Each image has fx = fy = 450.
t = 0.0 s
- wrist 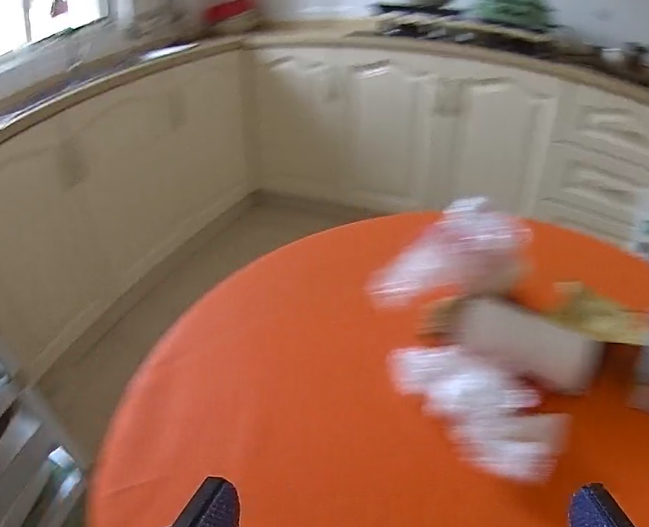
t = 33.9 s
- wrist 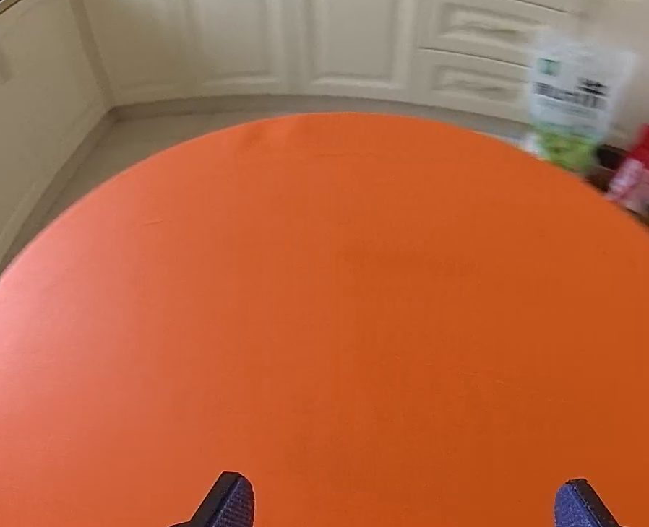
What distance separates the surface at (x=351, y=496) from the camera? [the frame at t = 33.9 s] approx. 20 cm
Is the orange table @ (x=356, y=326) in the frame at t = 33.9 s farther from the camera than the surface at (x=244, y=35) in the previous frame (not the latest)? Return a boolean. false
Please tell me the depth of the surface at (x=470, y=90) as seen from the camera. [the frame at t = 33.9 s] approx. 144 cm
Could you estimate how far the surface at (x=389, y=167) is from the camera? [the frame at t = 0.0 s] approx. 193 cm
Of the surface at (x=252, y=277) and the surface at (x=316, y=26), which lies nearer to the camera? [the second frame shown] the surface at (x=252, y=277)
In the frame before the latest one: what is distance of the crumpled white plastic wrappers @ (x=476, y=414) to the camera approx. 30 cm
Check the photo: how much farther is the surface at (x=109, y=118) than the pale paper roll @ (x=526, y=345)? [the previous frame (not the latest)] approx. 114 cm
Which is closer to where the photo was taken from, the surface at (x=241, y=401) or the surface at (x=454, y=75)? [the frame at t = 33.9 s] the surface at (x=241, y=401)
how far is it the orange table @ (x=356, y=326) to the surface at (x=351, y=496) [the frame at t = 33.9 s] approx. 10 cm
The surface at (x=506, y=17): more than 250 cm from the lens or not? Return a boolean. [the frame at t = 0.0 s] false
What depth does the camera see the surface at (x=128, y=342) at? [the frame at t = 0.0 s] approx. 158 cm
